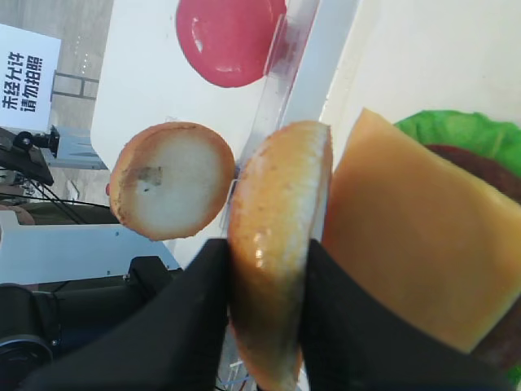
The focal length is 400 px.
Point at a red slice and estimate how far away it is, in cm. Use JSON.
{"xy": [231, 37], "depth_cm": 26.5}
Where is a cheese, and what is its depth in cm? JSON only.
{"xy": [415, 253], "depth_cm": 15.3}
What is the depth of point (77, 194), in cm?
364.3
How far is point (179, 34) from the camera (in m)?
0.250
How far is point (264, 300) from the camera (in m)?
0.107
